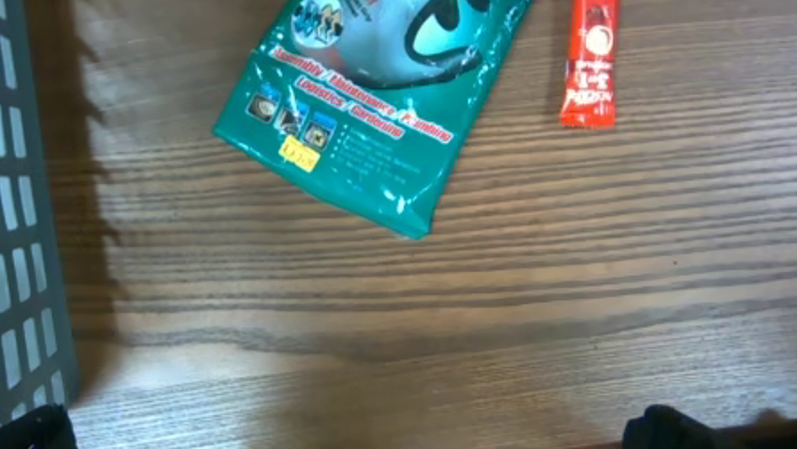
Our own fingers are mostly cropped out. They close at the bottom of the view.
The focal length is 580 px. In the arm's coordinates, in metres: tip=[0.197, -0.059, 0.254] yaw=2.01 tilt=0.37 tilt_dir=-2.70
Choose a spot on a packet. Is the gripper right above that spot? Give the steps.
Packet: pixel (385, 68)
Where the gripper would land: (357, 247)
Error right in the picture: about 0.016 m
Error up in the picture: about 0.106 m
Picture right, in the arm's axes = (cos(yaw), sin(yaw)) = (cos(2.01), sin(2.01)) = (-0.425, 0.905)
Picture up, in the arm's axes = (-sin(yaw), cos(yaw)) = (-0.905, -0.425)
Move = error right * picture right + error up * picture up = 0.016 * (-0.425, 0.905) + 0.106 * (-0.905, -0.425) = (-0.103, -0.031) m
Goal = tip + move = (0.197, -0.059) + (-0.103, -0.031) = (0.094, -0.090) m
Length of the move = sqrt((-0.103)^2 + (-0.031)^2) = 0.108 m
Lined up (within 0.02 m)? 0.108 >= 0.02, so no
